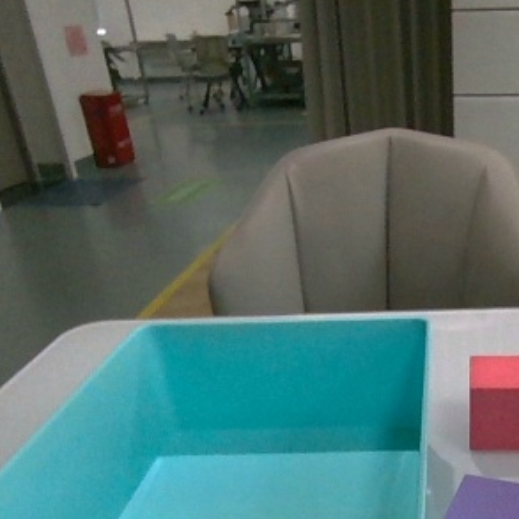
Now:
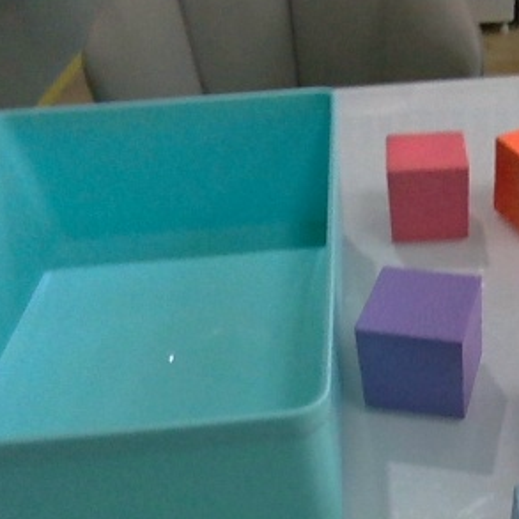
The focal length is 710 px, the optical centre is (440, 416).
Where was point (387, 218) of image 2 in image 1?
[466, 429]
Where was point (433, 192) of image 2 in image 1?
[510, 407]
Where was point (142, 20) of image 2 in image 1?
[262, 248]
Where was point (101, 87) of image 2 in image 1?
[220, 301]
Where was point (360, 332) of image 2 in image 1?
out of view
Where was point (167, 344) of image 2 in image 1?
out of view
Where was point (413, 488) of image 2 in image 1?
out of view
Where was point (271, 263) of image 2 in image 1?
[358, 462]
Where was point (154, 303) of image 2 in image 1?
[250, 493]
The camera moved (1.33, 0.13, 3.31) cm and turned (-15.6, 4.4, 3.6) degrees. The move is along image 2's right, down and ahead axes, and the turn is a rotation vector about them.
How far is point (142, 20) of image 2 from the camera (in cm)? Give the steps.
In image 1: (262, 248)
Lens distortion: too large to triangulate
Depth by eye: about 84.0 cm
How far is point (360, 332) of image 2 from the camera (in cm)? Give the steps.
In image 1: out of view, so can't triangulate
Depth by eye: about 37.1 cm
